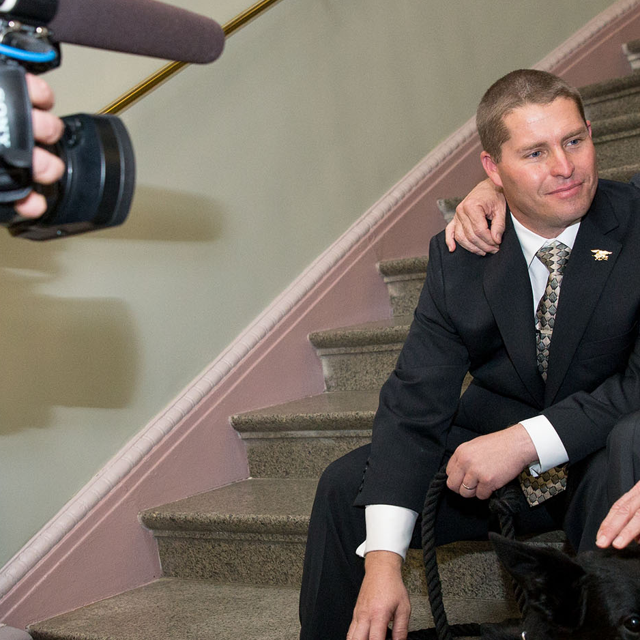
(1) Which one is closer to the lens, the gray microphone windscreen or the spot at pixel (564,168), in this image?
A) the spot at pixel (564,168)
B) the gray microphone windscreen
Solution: B) the gray microphone windscreen
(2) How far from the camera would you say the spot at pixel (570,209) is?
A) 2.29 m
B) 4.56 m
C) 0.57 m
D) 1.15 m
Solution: A) 2.29 m
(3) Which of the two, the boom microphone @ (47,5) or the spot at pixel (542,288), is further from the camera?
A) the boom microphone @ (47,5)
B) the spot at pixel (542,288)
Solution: B) the spot at pixel (542,288)
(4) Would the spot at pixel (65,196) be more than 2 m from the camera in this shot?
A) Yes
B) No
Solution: B) No
